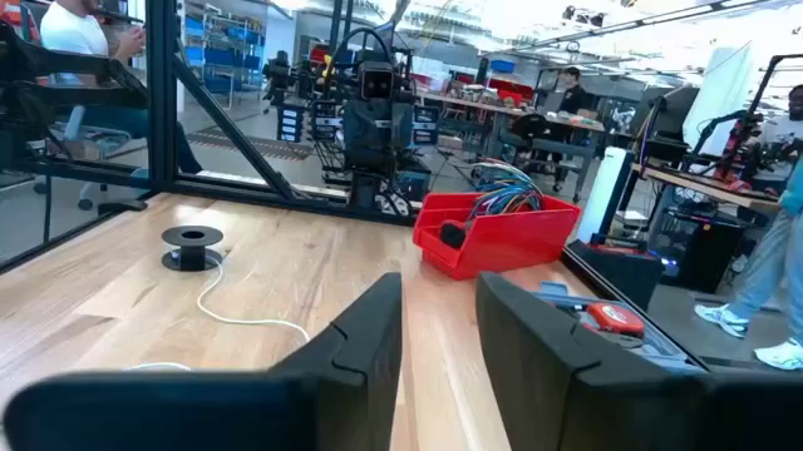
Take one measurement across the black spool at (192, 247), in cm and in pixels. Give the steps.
True size ≈ 5.4 cm
Edge pixels: (192, 226), (192, 271)
Apparent size = 271 - 226 = 45 px
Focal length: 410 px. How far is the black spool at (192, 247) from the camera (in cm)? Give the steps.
Distance from the camera = focal length * true size / apparent size = 410 * 5.4 / 45 = 49.2 cm
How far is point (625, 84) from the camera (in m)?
4.37
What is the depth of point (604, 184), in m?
2.34
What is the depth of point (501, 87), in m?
4.43
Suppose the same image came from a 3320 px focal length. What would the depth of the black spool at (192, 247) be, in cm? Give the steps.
Distance from the camera = focal length * true size / apparent size = 3320 * 5.4 / 45 = 398.4 cm
